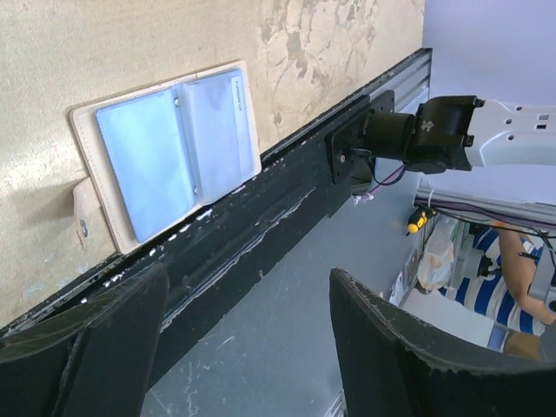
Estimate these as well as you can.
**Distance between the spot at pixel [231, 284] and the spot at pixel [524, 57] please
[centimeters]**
61.9

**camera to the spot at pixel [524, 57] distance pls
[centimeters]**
62.9

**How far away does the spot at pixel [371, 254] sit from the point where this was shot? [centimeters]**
67.2

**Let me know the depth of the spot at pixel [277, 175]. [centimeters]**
39.4

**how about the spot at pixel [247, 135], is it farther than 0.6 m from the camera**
No

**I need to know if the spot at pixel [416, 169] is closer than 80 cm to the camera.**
Yes

